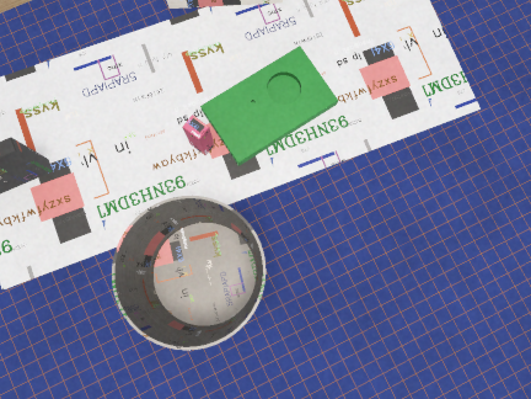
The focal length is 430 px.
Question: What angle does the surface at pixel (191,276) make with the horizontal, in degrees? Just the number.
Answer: 0

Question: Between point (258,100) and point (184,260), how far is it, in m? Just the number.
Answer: 0.186

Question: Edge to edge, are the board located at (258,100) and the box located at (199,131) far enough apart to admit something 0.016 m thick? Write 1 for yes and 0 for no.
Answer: 0

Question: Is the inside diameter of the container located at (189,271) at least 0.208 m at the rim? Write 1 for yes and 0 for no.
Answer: 0

